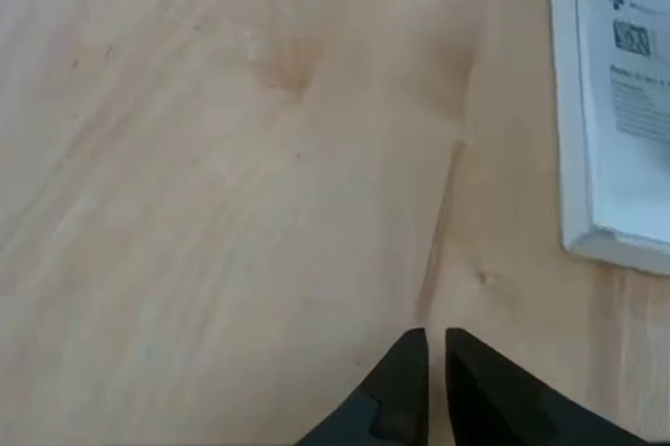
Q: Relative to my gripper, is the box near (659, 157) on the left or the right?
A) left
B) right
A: B) right
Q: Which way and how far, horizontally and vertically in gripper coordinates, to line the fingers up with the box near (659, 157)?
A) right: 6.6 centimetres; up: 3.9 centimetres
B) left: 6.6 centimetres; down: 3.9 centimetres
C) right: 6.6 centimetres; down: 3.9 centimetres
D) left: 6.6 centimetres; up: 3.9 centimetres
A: A) right: 6.6 centimetres; up: 3.9 centimetres
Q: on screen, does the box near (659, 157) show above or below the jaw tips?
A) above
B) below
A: A) above
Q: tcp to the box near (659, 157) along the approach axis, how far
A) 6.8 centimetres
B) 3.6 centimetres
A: B) 3.6 centimetres
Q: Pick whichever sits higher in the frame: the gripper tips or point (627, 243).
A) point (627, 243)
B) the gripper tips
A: A) point (627, 243)
